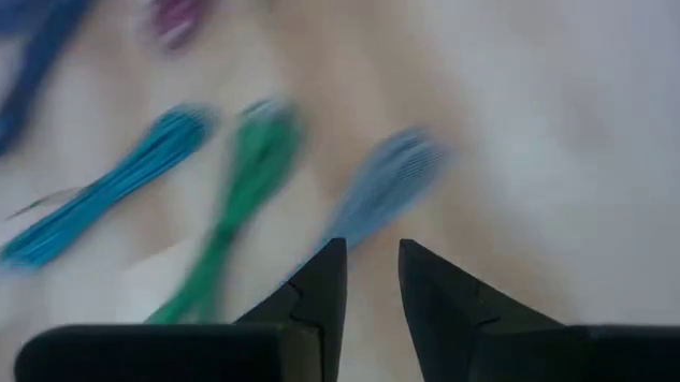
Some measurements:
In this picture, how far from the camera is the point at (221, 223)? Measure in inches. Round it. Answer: Close to 8 inches.
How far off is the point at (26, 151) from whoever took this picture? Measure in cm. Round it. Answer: About 26 centimeters from the camera.
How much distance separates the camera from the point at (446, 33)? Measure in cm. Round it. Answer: I'd say 17 centimeters.
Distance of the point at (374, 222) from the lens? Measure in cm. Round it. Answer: Roughly 17 centimeters from the viewpoint.
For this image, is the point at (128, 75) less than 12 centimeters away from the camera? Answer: no
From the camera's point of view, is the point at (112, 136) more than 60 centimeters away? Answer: no
